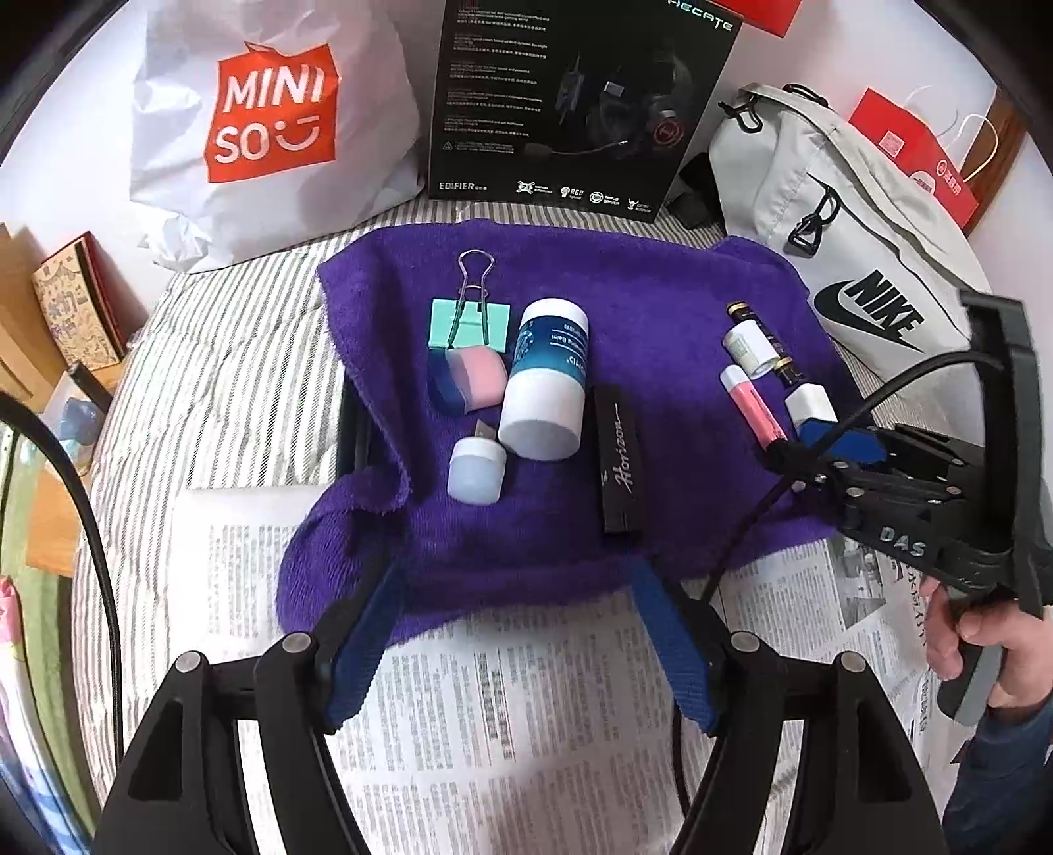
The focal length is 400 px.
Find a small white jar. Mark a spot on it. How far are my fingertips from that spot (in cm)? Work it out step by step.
Where the fingertips would meet: pixel (520, 562), depth ≈ 13.1 cm
Small white jar: pixel (474, 470), depth ≈ 16.1 cm
Forward = object depth − fingertip depth = 16.1 − 13.1 = 3.0 cm
Right of the fingertips ≈ -1.8 cm
Down from the fingertips ≈ -2.9 cm
Straight-line distance = √(forward² + right² + down²) = √(3.0² + (-1.8)² + (-2.9)²) = 4.5 cm
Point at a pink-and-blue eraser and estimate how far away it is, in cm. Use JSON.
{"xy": [465, 385], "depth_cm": 18.1}
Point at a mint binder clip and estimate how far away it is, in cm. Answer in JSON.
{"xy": [467, 321], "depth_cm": 20.4}
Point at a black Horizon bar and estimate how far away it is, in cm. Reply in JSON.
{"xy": [616, 459], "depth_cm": 18.4}
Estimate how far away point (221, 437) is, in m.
0.17
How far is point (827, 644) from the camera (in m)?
0.17
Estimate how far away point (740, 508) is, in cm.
19.6
